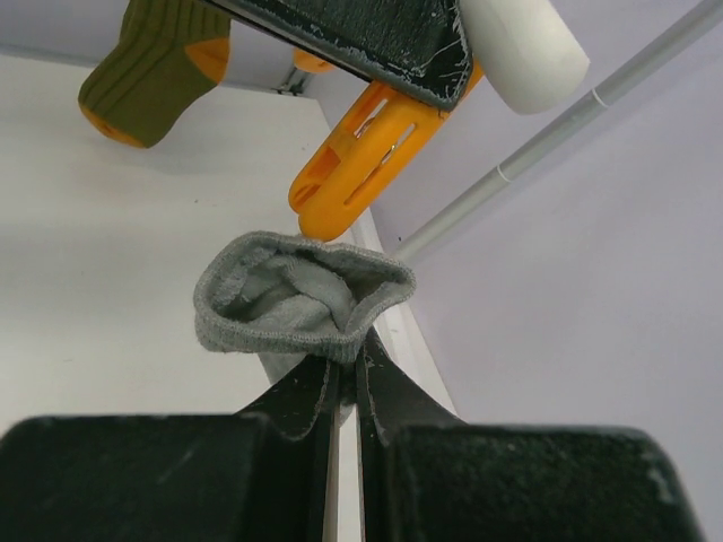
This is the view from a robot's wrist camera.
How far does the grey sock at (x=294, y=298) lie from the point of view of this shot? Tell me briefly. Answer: About 12.3 cm from the camera.
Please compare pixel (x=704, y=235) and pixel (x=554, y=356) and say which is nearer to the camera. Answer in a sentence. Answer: Pixel (x=704, y=235) is nearer.
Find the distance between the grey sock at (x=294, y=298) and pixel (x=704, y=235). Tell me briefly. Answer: Close to 41.4 cm.
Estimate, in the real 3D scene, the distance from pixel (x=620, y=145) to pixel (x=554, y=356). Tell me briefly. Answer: roughly 23.5 cm
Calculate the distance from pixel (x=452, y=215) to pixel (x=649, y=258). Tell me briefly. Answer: Around 19.9 cm, point to point.
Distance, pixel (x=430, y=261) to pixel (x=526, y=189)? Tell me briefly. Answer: ~16.8 cm
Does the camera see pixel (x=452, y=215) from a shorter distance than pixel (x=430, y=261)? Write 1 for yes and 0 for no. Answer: 1
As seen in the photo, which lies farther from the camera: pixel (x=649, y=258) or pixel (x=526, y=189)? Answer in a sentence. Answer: Pixel (x=526, y=189) is farther.
